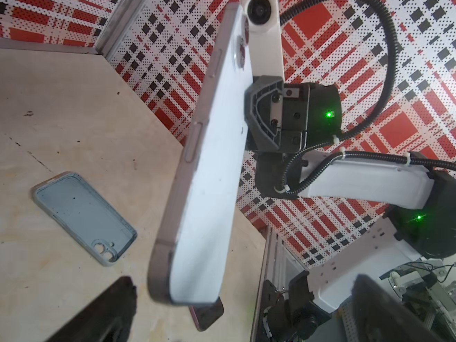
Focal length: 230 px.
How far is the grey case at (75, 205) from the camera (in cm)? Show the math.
Real size ≈ 15.3 cm
Edges: (48, 180), (124, 251)
Apparent size = √((124 - 48)² + (251 - 180)²) = 104 px
Distance = focal length · real size / apparent size = 230 · 15.3 / 104 = 33.8 cm
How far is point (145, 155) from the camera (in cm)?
54.8
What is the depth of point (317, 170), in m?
0.329
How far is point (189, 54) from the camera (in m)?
0.671
